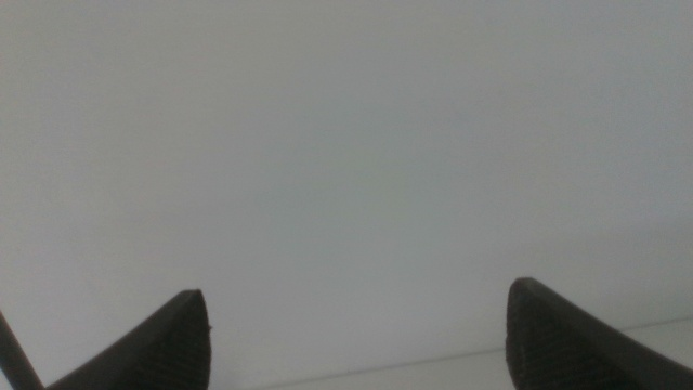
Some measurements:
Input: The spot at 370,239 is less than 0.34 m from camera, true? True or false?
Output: false
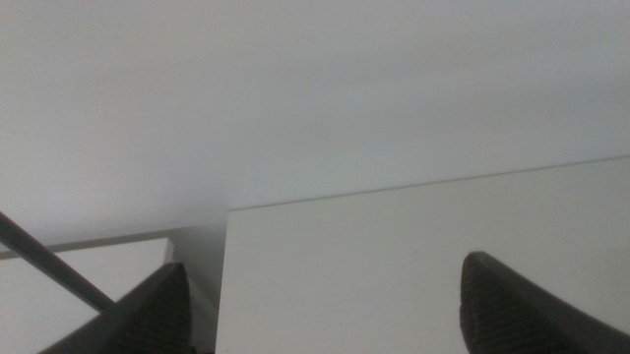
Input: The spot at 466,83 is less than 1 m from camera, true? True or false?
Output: true
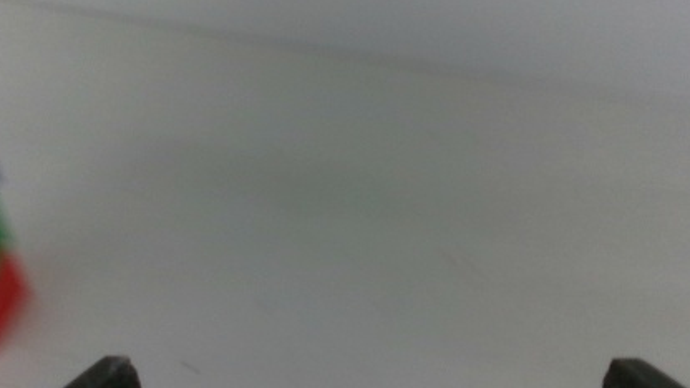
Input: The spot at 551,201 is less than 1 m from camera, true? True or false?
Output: true
